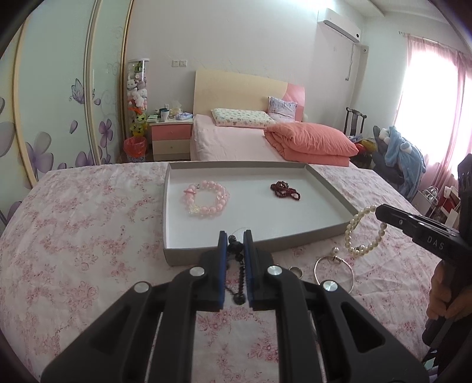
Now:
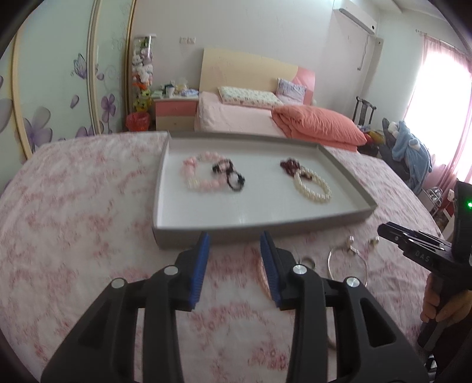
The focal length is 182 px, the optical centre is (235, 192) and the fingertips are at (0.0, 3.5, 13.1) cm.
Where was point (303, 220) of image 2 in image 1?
[291, 235]
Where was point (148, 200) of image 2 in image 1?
[156, 226]
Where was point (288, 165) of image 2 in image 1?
[278, 187]
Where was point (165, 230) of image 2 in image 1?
[174, 251]
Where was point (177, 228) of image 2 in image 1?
[183, 249]
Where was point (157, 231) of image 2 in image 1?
[167, 251]
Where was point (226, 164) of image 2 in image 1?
[221, 191]
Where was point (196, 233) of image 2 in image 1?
[201, 251]
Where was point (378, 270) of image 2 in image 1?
[364, 274]
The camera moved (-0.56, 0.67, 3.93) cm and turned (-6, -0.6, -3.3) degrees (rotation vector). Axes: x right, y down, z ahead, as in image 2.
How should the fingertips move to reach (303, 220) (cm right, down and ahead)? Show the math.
Match in image 1: (291, 235)
Lens distortion: too large to triangulate
Depth ≈ 18.6 cm
Right of the camera ≈ 7.5 cm
Down from the camera ≈ 3.1 cm
Offset = (right, down, depth) − fingertips = (7.5, 3.1, 18.6) − (0.0, 3.5, 13.1) = (7.5, -0.4, 5.5) cm
Between the fingers? no
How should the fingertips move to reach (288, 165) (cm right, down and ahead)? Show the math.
Match in image 1: (278, 187)
Lens distortion: small
Without the rotation = (278, 187) rotated by (6, 0.6, 3.3) degrees = (281, 170)
Shift in x = 281 − 288 = -7 px, too small to triangulate
Depth ≈ 31.6 cm
Right of the camera ≈ 9.6 cm
Down from the camera ≈ -4.9 cm
Offset = (right, down, depth) − fingertips = (9.6, -4.9, 31.6) − (0.0, 3.5, 13.1) = (9.6, -8.4, 18.5) cm
Between the fingers? no
